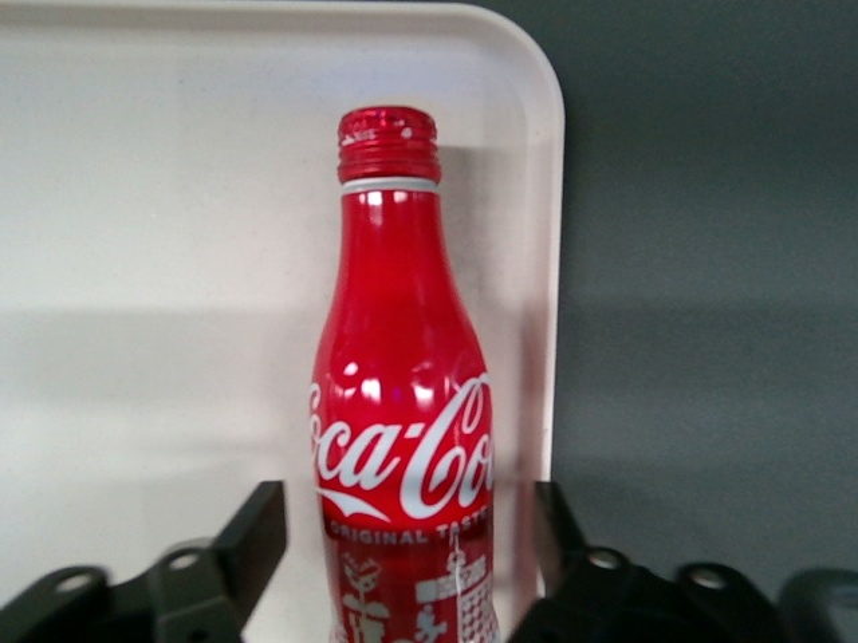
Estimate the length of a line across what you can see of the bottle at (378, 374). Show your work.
Actual span ≈ 4.6 cm
Edge pixels: (313, 376), (486, 373)
Apparent span = √((486 − 313)² + (376 − 373)²) = 173 px
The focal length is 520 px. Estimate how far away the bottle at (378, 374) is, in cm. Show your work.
Depth = focal length × actual span ÷ apparent span = 520 × 4.6 ÷ 173 = 13.8 cm
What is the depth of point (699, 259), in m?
0.177
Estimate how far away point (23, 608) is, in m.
0.089
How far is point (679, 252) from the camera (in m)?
0.177
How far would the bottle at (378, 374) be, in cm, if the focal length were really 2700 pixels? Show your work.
Depth = focal length × actual span ÷ apparent span = 2700 × 4.6 ÷ 173 = 71.8 cm
